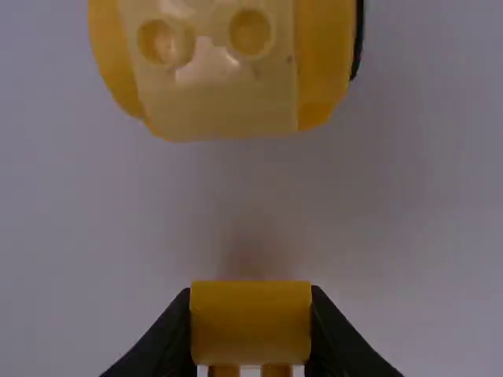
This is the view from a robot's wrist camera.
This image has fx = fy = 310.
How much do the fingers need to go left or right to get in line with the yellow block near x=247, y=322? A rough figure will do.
left by 2 mm
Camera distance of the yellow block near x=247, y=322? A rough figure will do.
79 mm
